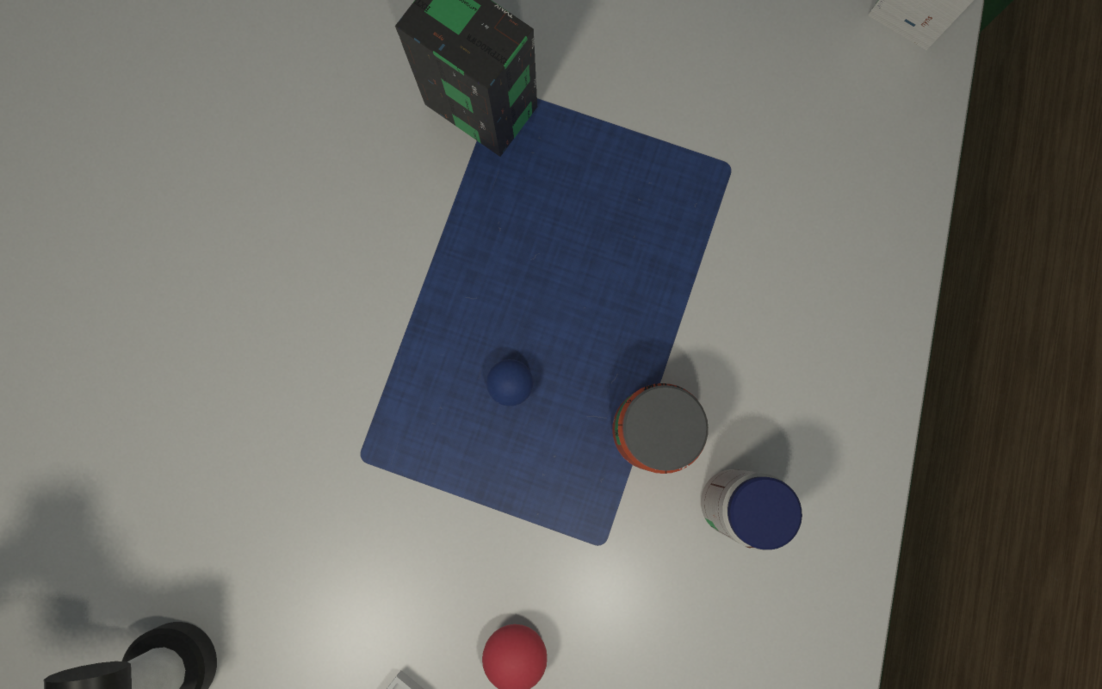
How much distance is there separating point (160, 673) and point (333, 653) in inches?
5.67

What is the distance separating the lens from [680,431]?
27.55 inches

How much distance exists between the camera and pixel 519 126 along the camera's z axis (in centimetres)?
81.7

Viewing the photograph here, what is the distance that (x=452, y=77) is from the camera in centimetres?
69.9

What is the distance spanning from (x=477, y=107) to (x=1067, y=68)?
0.928 m

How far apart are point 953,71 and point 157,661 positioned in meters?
0.901

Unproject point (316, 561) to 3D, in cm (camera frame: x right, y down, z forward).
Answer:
(-21.5, 19.8, 78.3)

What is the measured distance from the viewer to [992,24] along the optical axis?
1.476 meters

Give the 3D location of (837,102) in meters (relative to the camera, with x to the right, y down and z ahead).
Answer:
(0.278, -0.235, 0.831)

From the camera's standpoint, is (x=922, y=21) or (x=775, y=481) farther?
(x=922, y=21)

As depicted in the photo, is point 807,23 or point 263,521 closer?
point 263,521

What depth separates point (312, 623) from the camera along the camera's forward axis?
77.7 cm

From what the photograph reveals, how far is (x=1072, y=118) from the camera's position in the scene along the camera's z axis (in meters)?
1.154

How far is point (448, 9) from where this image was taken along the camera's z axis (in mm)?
675

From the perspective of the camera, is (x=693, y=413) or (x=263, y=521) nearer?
(x=693, y=413)

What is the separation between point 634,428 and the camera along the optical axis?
0.700 meters

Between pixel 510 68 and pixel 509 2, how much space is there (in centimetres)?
19.9
